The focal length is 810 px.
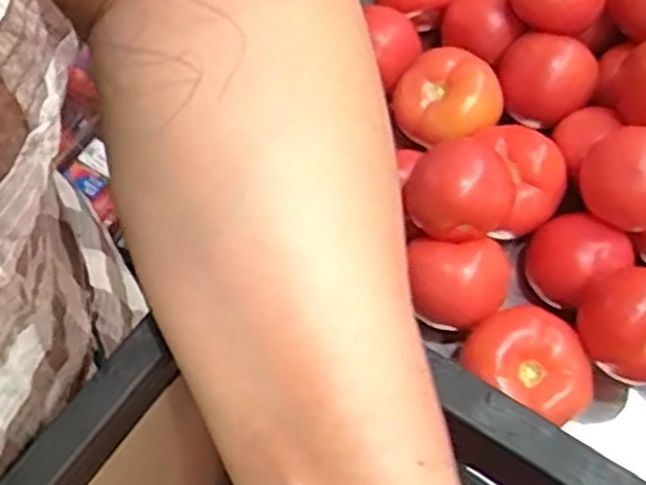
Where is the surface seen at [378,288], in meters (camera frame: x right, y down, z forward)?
(0.017, 0.014, 0.243)

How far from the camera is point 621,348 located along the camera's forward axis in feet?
1.601

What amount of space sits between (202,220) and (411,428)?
8.4cm

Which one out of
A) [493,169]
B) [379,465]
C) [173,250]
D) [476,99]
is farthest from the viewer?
[476,99]

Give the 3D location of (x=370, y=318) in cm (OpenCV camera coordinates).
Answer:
(1.4, 2.2, 23.5)

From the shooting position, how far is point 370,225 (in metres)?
0.245

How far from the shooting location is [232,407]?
0.236 metres

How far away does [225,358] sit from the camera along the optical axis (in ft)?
0.775

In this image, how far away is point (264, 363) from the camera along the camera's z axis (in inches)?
9.01

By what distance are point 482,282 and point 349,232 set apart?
299 mm

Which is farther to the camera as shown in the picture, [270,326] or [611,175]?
[611,175]

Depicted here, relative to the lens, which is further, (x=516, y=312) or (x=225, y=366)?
(x=516, y=312)

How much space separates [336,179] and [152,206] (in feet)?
0.187

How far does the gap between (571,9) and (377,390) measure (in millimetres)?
418

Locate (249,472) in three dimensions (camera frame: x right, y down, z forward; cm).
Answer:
(-2.2, 6.7, 23.5)

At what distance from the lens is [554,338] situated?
1.647 feet

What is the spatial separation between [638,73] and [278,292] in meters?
0.408

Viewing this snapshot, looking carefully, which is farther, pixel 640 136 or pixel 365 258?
pixel 640 136

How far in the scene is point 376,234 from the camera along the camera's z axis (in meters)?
0.247

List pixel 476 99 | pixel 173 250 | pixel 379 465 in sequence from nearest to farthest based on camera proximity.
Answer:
pixel 379 465, pixel 173 250, pixel 476 99

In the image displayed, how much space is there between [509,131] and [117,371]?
364 millimetres

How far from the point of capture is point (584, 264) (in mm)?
529

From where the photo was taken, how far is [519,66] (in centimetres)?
59.2
